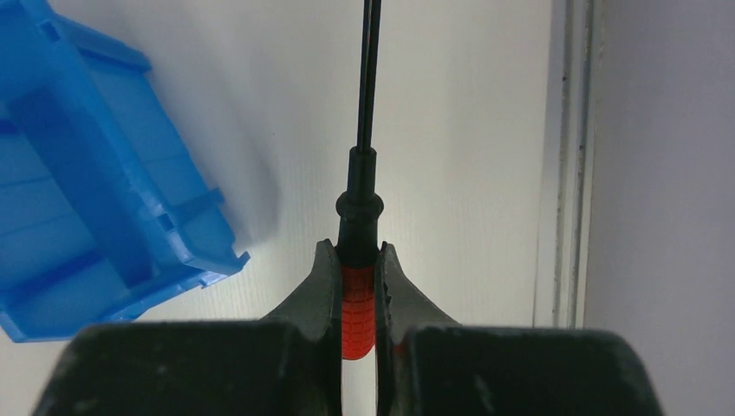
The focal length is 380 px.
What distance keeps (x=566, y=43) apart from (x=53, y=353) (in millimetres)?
587

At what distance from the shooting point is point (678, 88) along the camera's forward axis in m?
0.278

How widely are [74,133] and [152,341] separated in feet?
1.311

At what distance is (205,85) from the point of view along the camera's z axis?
1.111 ft

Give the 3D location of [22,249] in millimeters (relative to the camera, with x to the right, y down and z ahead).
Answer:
(-278, 32, 302)

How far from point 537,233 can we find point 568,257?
4.6 centimetres

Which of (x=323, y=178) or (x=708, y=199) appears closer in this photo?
(x=708, y=199)

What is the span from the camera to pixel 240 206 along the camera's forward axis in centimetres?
36.3

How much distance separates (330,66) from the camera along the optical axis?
34.2 cm

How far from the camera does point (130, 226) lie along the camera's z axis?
1.172 feet

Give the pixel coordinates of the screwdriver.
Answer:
(358, 204)

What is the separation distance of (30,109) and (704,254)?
56.3 centimetres

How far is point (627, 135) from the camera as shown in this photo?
330 mm

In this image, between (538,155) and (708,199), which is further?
(538,155)

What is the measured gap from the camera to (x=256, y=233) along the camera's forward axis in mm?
371

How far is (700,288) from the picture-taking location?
0.919 feet

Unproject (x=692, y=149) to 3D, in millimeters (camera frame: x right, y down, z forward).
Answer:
(239, -44, 272)

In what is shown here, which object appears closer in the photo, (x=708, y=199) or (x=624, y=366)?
(x=624, y=366)
